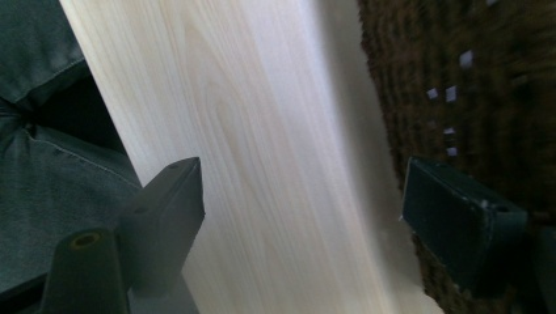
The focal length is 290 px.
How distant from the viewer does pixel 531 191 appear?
87mm

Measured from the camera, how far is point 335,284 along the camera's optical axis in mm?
218

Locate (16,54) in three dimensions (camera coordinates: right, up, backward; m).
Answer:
(-0.279, 0.111, -0.303)

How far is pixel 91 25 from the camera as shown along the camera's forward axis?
0.182 metres

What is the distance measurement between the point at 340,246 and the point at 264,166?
8.3cm

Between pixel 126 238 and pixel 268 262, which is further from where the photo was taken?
pixel 268 262

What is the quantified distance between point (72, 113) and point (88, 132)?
0.033 meters

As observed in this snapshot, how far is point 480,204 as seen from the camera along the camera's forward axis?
2.58 inches

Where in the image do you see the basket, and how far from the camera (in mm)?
[472, 84], 105 mm

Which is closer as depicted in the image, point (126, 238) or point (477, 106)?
point (126, 238)

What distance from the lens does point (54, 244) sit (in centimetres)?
28.1

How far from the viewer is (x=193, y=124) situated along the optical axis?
19.5cm

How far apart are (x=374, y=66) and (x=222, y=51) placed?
9.8 cm

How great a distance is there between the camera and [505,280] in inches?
2.60

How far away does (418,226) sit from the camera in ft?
0.293

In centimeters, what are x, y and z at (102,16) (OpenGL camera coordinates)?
(-11.2, 9.1, -18.1)

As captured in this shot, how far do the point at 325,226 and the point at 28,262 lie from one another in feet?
0.990
